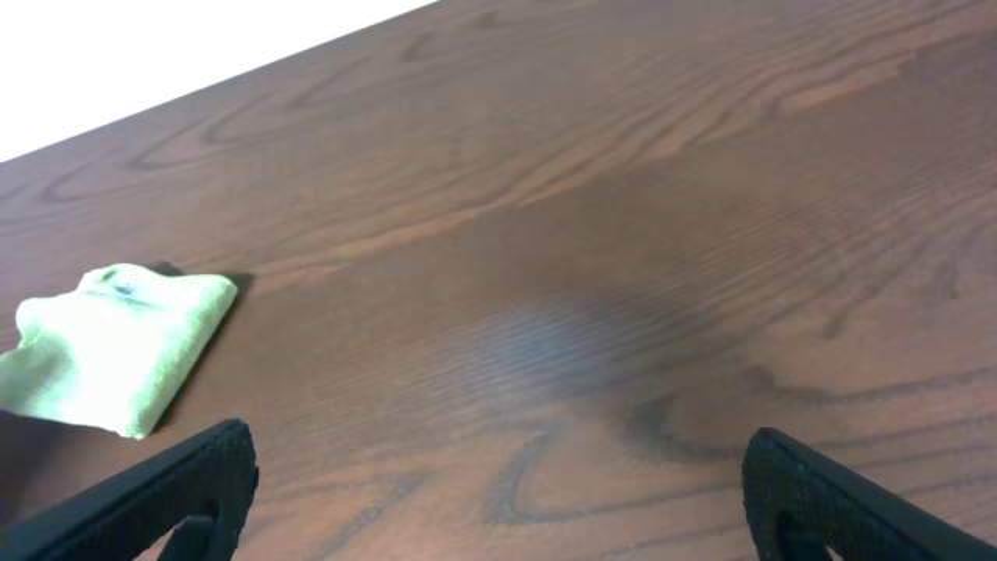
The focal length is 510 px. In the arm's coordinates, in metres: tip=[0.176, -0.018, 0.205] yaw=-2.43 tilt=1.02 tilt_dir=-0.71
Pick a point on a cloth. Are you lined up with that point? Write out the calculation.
Cloth: pixel (116, 335)
Going straight down, the gripper lands at: (589, 555)
Offset right in the image ≈ -0.331 m
Offset up in the image ≈ 0.143 m
Image right, in the arm's axes = (cos(yaw), sin(yaw)) = (cos(-2.43), sin(-2.43)) = (-0.757, -0.653)
Image up, in the arm's axes = (-sin(yaw), cos(yaw)) = (0.653, -0.757)
Move = offset right × image right + offset up × image up = -0.331 × (-0.757, -0.653) + 0.143 × (0.653, -0.757) = (0.344, 0.108) m
New position = tip + move = (0.176, -0.018) + (0.344, 0.108) = (0.520, 0.090) m
Length of the move = √(0.344² + 0.108²) = 0.361 m
Lined up (within 0.02 m)? 0.361 ≥ 0.02, so no
